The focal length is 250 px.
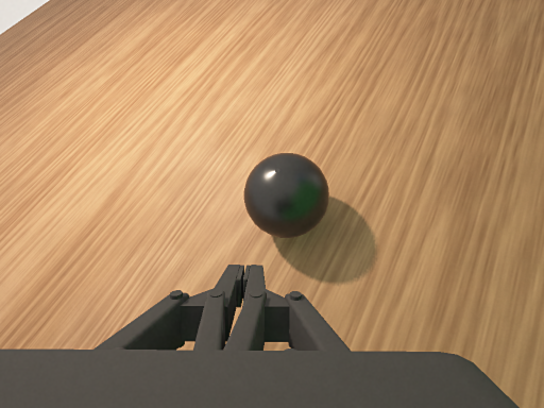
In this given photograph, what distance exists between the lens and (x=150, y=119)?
332 mm

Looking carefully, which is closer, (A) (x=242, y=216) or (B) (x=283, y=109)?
(A) (x=242, y=216)

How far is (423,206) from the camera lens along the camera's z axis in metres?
0.196

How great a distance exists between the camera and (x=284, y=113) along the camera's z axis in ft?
0.922

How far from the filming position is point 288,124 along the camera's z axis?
0.888ft

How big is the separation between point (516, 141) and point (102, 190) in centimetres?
39.7

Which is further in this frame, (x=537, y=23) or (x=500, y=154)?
(x=537, y=23)

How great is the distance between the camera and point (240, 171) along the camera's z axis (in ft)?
0.834

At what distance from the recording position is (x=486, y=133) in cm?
21.4

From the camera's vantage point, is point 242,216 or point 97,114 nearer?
point 242,216

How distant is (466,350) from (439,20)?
0.344m

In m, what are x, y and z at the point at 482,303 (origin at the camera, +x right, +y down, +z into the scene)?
(0.131, 0.062, 0.158)

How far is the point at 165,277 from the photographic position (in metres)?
0.216

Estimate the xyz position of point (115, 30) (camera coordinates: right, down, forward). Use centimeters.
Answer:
(-31.1, -34.5, 50.5)

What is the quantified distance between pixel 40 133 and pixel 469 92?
0.544 meters

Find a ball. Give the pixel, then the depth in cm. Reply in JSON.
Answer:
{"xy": [286, 194], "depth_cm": 16.0}

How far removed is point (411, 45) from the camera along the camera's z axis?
0.288 metres
